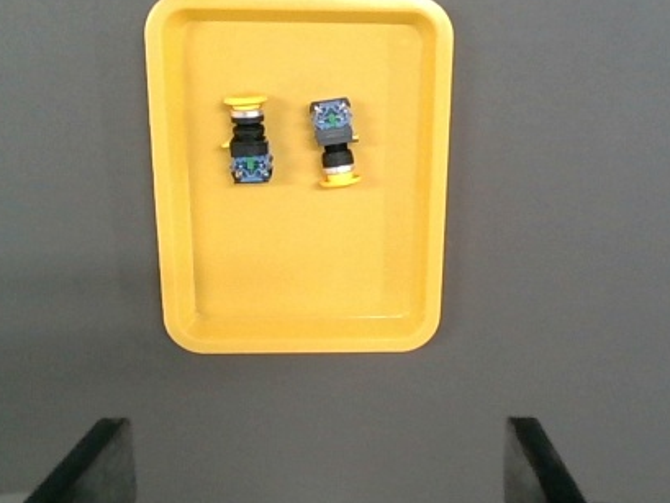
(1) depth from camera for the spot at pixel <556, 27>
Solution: 565 millimeters
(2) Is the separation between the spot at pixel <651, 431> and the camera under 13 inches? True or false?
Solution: False
